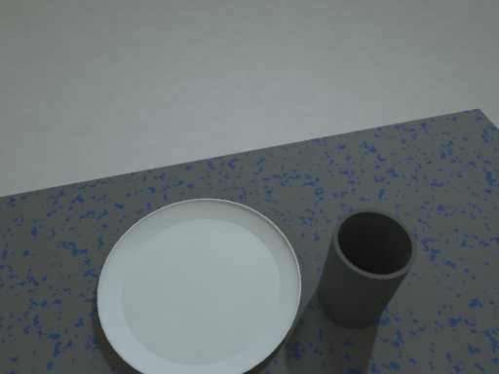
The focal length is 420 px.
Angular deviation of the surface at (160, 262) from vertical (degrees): 90 deg
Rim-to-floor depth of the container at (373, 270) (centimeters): 8.6 cm
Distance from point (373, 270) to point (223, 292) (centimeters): 13.8 cm
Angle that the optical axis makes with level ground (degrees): 51 deg
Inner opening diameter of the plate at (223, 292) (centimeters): 17.9 cm
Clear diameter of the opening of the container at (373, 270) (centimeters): 5.4 cm
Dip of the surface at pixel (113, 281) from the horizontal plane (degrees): 26 deg
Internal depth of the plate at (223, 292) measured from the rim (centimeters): 1.1 cm
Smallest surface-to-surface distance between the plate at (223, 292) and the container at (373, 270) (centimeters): 1.6 cm
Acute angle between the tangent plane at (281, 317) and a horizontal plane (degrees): 26 deg
